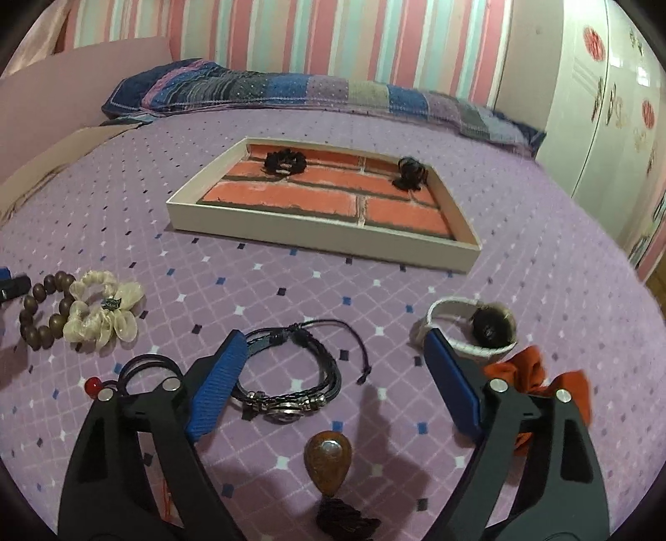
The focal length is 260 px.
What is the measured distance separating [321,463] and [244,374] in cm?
7.4

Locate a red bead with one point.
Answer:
(93, 387)

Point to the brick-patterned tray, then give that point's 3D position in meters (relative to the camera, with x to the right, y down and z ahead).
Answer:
(321,239), at (-0.011, -0.023, 0.241)

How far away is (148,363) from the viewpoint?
136mm

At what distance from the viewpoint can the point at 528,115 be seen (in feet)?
2.99

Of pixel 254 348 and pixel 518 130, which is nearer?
pixel 254 348

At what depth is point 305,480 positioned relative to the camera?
0.10 meters

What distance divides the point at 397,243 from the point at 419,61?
1626 mm

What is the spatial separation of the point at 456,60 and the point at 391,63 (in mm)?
440

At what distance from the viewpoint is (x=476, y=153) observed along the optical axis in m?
0.70

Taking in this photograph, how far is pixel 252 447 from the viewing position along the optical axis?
0.368 ft

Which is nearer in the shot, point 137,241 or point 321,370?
point 321,370

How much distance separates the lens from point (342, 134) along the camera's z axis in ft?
1.94

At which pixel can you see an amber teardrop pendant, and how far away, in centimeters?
(328,460), 10.6 centimeters

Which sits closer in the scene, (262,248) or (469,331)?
(469,331)

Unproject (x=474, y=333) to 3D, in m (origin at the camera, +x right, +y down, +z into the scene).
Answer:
(0.123, 0.059, 0.193)

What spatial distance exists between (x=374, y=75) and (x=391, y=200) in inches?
56.50

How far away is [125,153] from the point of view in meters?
0.47

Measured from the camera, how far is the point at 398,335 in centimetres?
18.6

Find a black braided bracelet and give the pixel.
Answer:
(291, 375)

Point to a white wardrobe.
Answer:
[604, 104]

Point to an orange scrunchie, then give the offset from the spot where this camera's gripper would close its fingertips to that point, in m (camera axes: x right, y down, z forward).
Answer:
(537, 375), offset (0.140, 0.040, -0.007)

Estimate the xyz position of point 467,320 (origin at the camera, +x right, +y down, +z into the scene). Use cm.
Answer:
(11.6, 4.8, 19.7)
